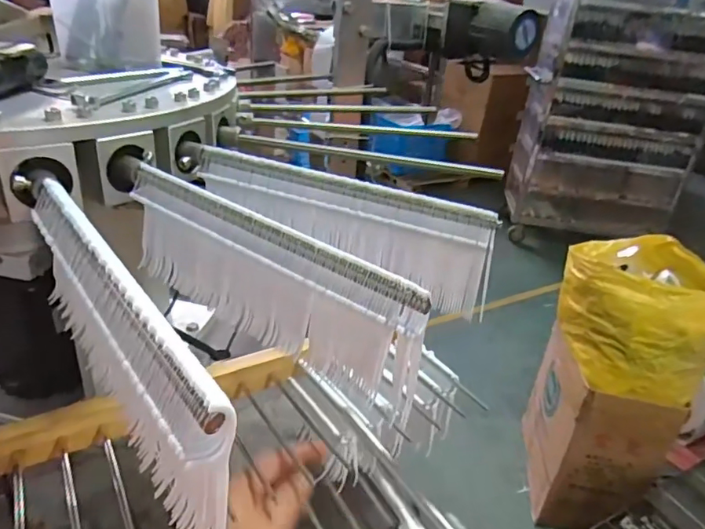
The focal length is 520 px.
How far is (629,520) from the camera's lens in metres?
1.25

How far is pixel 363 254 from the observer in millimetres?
356

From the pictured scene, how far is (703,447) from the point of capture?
1.90 m

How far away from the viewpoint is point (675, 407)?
51.74 inches

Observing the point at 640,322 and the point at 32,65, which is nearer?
the point at 32,65

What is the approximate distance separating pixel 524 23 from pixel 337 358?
1.965 ft

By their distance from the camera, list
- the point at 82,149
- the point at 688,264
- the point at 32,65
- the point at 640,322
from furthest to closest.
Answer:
1. the point at 688,264
2. the point at 640,322
3. the point at 32,65
4. the point at 82,149

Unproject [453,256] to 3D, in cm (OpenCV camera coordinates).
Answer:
(6.6, -0.5, 33.6)

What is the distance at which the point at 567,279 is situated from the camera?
1434 mm

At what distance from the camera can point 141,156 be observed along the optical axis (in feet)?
1.12

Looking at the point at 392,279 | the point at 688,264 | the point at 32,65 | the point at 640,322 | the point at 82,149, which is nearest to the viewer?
the point at 392,279

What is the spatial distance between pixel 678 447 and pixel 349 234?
2105mm

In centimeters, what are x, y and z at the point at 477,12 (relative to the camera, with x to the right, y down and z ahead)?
(17.4, -35.0, 71.5)

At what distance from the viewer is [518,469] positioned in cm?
170.9

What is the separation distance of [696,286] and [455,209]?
1403mm

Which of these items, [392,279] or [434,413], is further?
[434,413]

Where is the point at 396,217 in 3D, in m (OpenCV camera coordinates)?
(0.028, -0.031, 0.332)

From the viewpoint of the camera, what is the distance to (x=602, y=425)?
138.3 centimetres

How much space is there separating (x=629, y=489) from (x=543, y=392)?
13.59 inches

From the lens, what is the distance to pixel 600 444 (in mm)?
1408

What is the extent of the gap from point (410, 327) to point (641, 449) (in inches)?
58.89

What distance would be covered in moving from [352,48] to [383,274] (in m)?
0.59

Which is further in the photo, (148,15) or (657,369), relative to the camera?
(657,369)
